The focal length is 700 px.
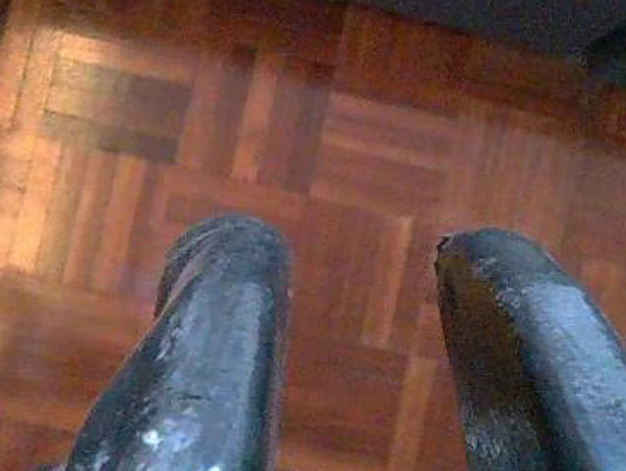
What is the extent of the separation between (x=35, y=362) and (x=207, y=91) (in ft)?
1.00

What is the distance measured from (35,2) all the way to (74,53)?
0.199ft

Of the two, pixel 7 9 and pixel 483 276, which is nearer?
pixel 483 276

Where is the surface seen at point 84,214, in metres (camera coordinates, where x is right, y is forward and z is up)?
(-0.220, 0.654, 0.020)

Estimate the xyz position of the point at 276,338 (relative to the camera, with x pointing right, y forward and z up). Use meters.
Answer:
(-0.004, 0.070, -0.010)

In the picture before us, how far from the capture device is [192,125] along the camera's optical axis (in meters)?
0.67

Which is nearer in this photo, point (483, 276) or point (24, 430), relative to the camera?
point (483, 276)

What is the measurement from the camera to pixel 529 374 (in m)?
0.07

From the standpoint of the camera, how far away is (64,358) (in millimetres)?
652

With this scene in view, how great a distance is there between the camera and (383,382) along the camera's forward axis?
705 millimetres

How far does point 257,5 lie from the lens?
672 mm

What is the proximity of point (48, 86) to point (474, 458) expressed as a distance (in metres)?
0.65

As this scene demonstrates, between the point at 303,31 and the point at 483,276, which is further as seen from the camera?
the point at 303,31

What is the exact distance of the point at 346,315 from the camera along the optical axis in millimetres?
700

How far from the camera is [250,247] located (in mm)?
84

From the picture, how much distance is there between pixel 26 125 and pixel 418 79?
0.39m

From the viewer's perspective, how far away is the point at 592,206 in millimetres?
731

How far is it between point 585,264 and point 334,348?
0.29 m

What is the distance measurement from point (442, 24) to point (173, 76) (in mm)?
281

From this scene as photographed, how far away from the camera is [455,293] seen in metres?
0.09

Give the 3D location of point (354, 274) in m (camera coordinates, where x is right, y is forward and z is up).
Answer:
(0.041, 0.699, -0.040)
